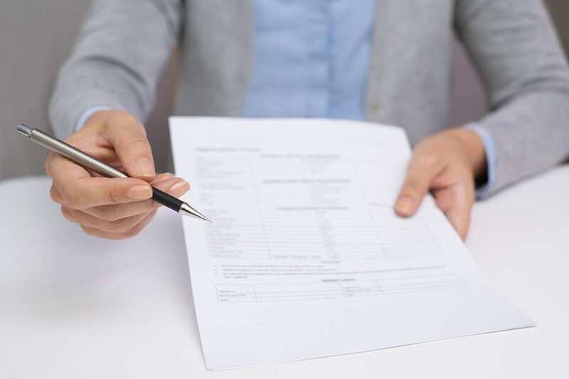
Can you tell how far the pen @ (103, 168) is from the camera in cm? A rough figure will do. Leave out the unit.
42
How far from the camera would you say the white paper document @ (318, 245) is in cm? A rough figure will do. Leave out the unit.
48
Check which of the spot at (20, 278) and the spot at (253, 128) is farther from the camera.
spot at (253, 128)
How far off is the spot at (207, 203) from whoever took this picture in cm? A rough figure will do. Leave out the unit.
49
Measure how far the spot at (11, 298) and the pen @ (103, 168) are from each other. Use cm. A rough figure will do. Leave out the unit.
10
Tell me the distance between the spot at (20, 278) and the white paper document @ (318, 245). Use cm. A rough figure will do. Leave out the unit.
20
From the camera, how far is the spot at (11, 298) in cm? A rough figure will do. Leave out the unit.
44
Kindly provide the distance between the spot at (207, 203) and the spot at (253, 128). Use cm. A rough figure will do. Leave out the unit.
9
